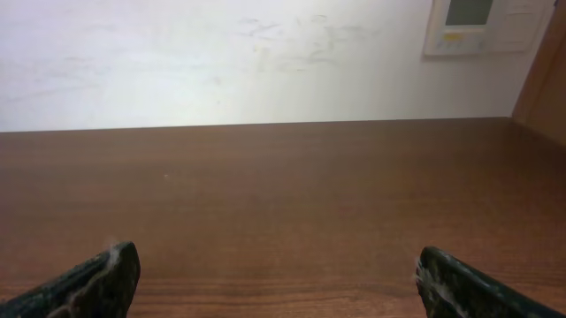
In this image, the depth of the surface at (475, 193) is roughly 40.7cm.
The camera is separated from the white wall panel seen at (478, 25) by 54.5cm.
The depth of the surface at (119, 282) is 8.3cm.
The extra depth of the surface at (103, 122) over the surface at (399, 276) is 32.0cm.
The surface at (475, 193) and the white wall panel seen at (478, 25) sit about 35.1cm from each other.
Along the camera's viewing axis, the surface at (57, 101) is 57.8cm out.
Measured from the camera, the closer of the surface at (401, 40) and the surface at (445, 177) is the surface at (445, 177).
